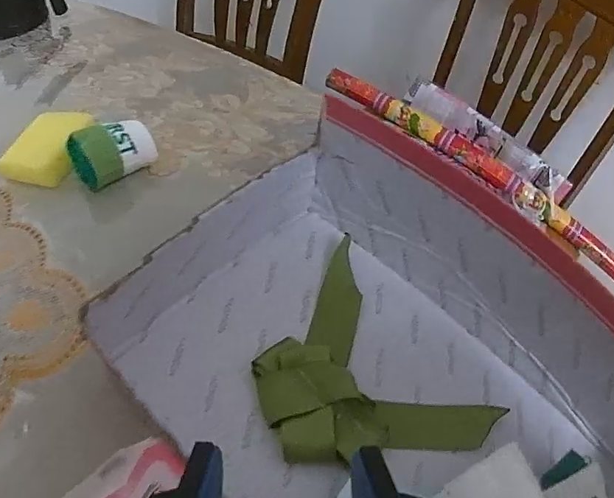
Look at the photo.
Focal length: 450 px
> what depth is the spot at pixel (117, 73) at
16.1 inches
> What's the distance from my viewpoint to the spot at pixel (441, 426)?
8.3 inches
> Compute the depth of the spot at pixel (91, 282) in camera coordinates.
9.8 inches
